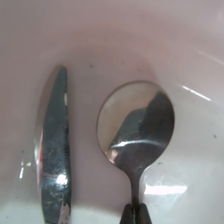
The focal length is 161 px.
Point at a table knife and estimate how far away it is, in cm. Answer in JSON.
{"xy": [56, 143], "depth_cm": 7.8}
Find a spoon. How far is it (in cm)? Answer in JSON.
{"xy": [137, 120], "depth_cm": 8.0}
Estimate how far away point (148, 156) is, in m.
0.09
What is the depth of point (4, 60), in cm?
6.7
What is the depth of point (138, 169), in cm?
8.8
